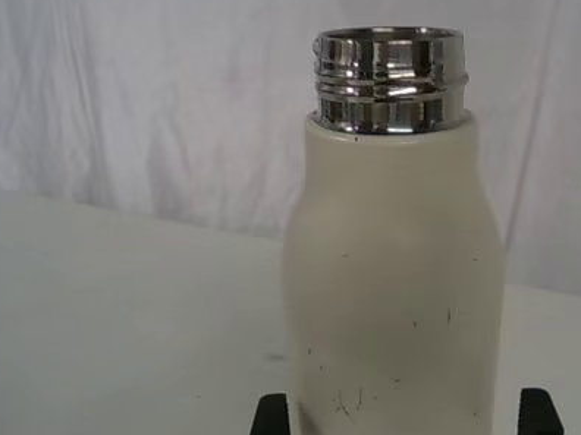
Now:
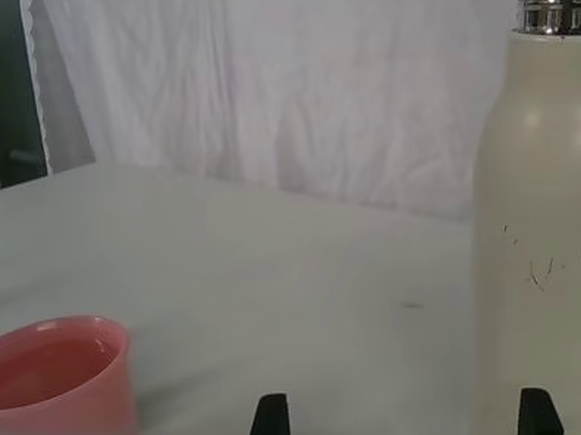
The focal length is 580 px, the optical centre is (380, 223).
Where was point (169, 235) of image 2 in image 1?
[17, 274]
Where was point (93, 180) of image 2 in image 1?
out of view
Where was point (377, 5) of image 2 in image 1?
[249, 17]
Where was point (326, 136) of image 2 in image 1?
[202, 156]
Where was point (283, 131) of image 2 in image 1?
[156, 149]
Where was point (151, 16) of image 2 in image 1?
out of view
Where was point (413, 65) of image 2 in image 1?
[289, 82]
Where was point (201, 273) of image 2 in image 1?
[48, 323]
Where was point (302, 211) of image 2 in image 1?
[175, 240]
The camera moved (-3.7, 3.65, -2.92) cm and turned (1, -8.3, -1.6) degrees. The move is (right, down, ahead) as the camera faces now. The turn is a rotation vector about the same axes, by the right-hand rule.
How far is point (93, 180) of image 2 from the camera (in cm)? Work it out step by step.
Match in image 1: out of view, so can't triangulate
Depth by eye ≈ 81.3 cm
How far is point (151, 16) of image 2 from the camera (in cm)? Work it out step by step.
Match in image 1: out of view, so can't triangulate
Depth by eye ≈ 79.1 cm
